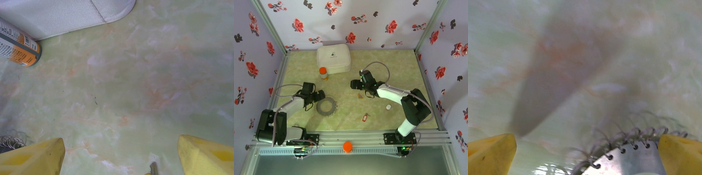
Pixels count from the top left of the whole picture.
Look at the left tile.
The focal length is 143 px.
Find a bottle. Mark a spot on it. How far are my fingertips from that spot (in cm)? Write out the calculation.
Where the fingertips would meet: pixel (120, 143), depth: about 9.3 cm
Bottle: pixel (18, 45), depth: about 23.6 cm
Ahead = object depth - fingertip depth = 23.6 - 9.3 = 14.3 cm
Right of the fingertips: about -16.9 cm
Down from the fingertips: about -10.7 cm
Distance = sqrt(ahead^2 + right^2 + down^2) = sqrt(14.3^2 + (-16.9)^2 + (-10.7)^2) = 24.6 cm
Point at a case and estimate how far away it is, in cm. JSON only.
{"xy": [66, 14], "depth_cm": 21.3}
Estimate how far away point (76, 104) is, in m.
0.22
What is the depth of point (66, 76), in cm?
23.9
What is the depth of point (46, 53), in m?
0.27
